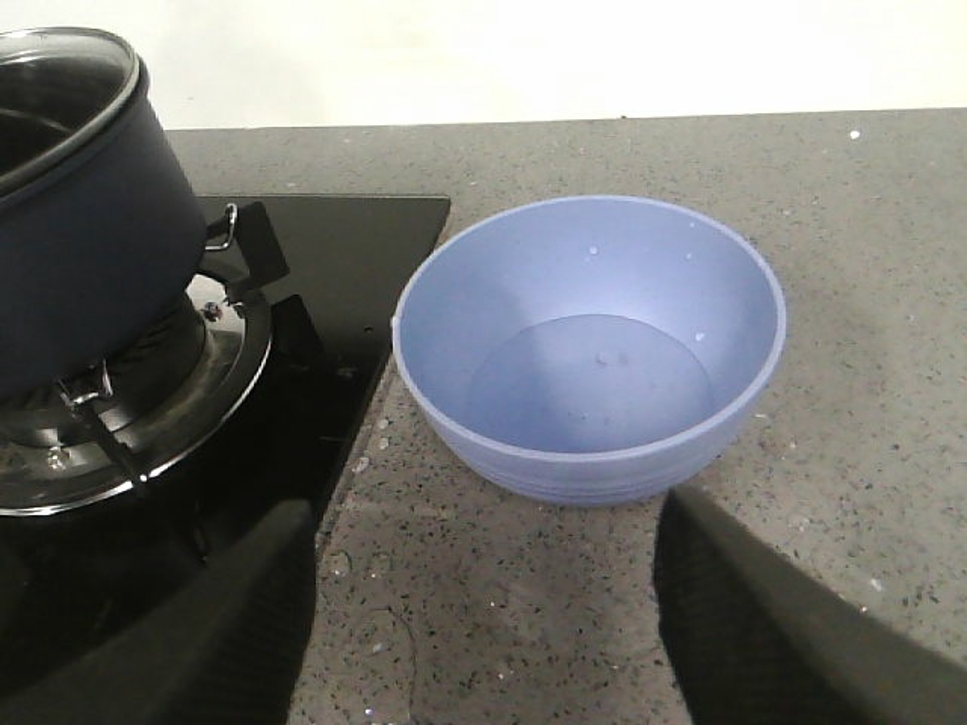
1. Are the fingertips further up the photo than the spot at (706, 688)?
Yes.
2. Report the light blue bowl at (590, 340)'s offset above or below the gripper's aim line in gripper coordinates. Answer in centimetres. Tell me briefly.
Move the gripper 4.7 cm down.
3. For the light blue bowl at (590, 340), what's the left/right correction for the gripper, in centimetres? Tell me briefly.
It comes to 4.9 cm right.
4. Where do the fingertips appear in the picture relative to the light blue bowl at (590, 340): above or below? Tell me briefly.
The fingertips appear below the light blue bowl at (590, 340) in the picture.
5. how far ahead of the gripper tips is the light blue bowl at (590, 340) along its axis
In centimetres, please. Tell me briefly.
22.3 cm or so.
